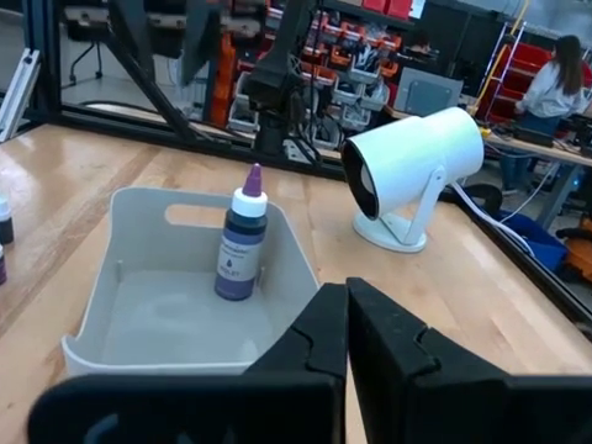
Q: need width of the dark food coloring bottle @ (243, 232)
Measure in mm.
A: 32 mm
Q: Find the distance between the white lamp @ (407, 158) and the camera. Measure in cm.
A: 45.8 cm
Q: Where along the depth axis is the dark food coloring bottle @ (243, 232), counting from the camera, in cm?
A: 31.8 cm
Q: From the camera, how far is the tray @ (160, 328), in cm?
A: 30.2 cm
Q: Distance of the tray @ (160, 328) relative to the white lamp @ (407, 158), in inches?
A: 12.4 in
